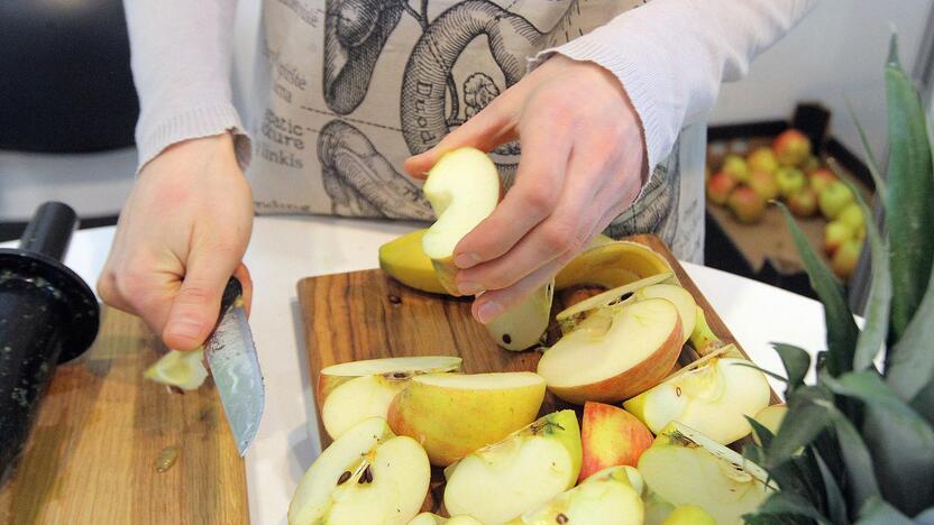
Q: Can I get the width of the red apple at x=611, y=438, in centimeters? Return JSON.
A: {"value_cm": 3.6}
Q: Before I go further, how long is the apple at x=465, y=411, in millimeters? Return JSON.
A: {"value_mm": 76}
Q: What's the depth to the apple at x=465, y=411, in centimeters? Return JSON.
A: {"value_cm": 54.2}
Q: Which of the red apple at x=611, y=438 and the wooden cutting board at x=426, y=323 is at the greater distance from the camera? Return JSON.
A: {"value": "wooden cutting board"}
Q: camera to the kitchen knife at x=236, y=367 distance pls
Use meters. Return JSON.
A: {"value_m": 0.568}
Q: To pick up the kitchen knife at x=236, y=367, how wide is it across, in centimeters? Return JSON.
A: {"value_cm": 2.4}
